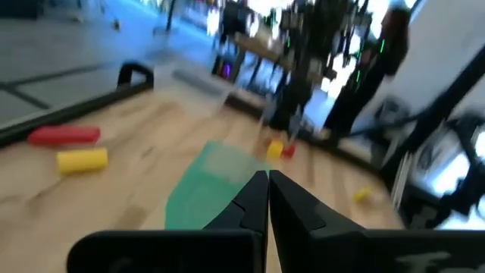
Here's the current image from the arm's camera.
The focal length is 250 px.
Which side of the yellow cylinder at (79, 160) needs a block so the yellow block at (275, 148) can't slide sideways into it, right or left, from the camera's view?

right

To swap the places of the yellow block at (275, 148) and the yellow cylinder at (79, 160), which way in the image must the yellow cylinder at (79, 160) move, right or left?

right

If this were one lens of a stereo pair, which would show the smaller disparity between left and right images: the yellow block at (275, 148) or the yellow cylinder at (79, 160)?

the yellow block

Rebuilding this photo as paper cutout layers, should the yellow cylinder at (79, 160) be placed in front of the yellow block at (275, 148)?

yes

